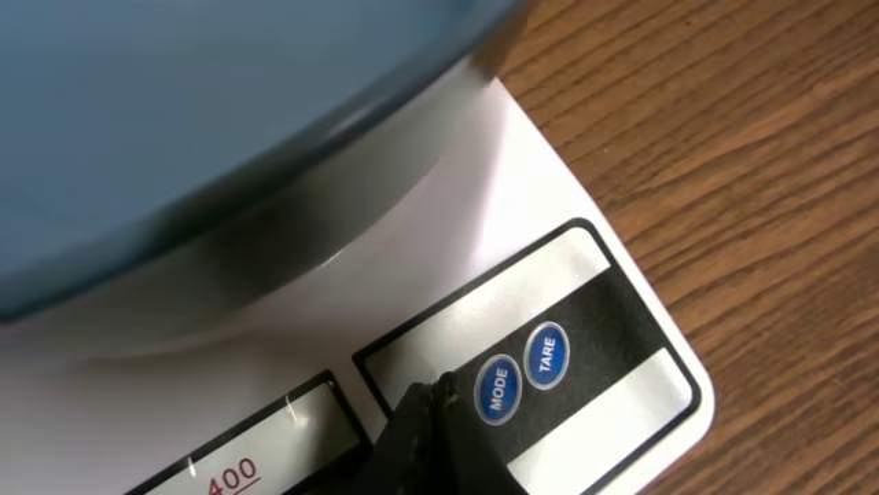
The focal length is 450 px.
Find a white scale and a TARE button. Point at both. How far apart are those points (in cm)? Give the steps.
White scale: pixel (111, 418), depth ~ 9.3 cm
TARE button: pixel (547, 345), depth ~ 10.7 cm
Offset in the image plane ~ 9.6 cm
Depth offset = 10.7 - 9.3 = 1.4 cm
Distance = sqrt(offset in the image plane**2 + depth offset**2) = sqrt(9.6**2 + 1.4**2) = 9.7 cm
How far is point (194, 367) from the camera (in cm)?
9.7
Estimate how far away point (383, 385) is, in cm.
10.0
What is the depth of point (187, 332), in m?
0.096
